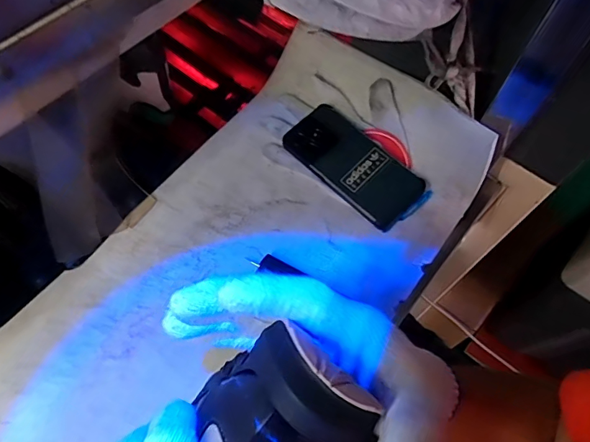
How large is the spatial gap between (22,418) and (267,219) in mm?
303

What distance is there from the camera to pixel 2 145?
1.128 feet

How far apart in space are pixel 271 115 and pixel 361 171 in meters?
0.137

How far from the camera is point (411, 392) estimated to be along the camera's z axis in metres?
0.251

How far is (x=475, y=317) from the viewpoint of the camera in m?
0.926

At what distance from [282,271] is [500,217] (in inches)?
12.70

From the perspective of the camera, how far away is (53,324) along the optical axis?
461mm

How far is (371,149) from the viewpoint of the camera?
55.2cm

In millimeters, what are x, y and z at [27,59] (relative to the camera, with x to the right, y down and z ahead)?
(-182, -110, 317)

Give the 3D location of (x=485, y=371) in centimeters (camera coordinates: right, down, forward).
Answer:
(16.2, 12.8, 39.5)

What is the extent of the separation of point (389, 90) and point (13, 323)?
0.476 metres

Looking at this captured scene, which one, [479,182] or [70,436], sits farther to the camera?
[479,182]

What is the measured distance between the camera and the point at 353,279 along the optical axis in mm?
503

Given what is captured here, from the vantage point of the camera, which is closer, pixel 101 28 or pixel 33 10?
pixel 101 28

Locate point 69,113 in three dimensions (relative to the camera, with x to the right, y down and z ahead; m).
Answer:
(-0.180, -0.086, 0.373)

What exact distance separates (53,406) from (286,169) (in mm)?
340

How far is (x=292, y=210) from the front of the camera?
535 mm

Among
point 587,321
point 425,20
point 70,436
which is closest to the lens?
point 425,20

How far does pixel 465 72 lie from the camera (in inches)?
16.78

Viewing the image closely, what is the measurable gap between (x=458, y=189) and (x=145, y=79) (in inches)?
15.66

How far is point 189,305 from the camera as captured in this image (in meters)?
0.245

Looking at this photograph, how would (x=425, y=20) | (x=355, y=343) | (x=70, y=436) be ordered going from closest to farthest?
(x=355, y=343), (x=425, y=20), (x=70, y=436)

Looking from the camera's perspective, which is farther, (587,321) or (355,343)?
(587,321)
